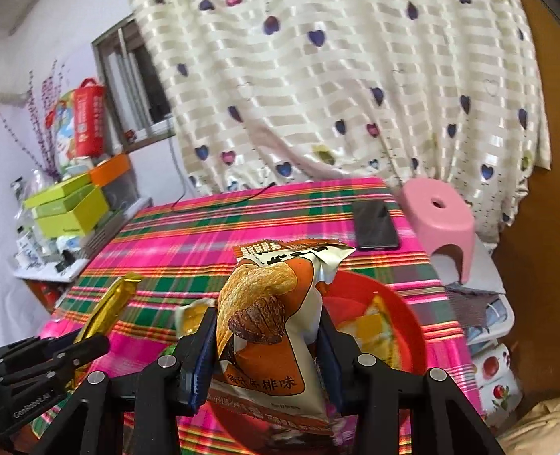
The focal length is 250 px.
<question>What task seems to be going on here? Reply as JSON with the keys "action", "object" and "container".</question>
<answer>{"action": "moving into or out of a container", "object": "snack packet", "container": "red bowl"}</answer>
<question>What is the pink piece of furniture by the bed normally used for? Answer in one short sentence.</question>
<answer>It is normally used for sitting on.</answer>
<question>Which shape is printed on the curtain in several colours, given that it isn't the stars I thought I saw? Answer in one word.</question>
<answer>Hearts</answer>
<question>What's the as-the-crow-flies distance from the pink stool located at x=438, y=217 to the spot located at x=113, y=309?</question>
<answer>Around 25.2 inches</answer>
